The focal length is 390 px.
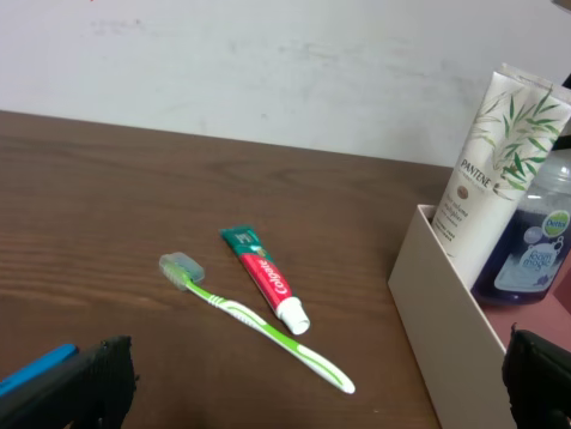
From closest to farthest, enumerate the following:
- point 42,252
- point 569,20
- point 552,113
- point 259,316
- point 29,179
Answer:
1. point 552,113
2. point 259,316
3. point 42,252
4. point 29,179
5. point 569,20

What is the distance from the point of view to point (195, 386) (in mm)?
260

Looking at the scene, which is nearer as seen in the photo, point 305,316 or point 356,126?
point 305,316

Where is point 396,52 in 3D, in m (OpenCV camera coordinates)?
(0.157, -0.228, 0.536)

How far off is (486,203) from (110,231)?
0.328 m

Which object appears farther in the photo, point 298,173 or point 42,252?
point 298,173

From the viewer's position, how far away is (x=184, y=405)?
0.814 feet

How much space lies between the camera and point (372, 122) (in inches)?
23.39

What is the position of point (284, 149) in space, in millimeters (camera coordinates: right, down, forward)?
(-1, -101, 603)

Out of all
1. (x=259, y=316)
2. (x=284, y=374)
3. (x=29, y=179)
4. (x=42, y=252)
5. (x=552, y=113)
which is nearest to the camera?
(x=552, y=113)

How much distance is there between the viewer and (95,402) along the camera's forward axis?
8.2 centimetres

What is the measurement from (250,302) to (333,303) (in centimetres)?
7.2

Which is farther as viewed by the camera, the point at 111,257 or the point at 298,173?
the point at 298,173

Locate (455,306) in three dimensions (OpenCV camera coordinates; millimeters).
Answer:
(111, 60, 246)

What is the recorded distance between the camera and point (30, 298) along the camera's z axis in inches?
11.90

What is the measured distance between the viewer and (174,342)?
0.286 meters

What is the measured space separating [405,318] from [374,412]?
0.290ft

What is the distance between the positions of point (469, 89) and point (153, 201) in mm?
475

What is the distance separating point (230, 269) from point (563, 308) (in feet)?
1.100

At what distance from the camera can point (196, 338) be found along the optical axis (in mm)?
292

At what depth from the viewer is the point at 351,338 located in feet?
1.017

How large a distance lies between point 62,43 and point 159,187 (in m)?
0.250

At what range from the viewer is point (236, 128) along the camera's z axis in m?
0.594
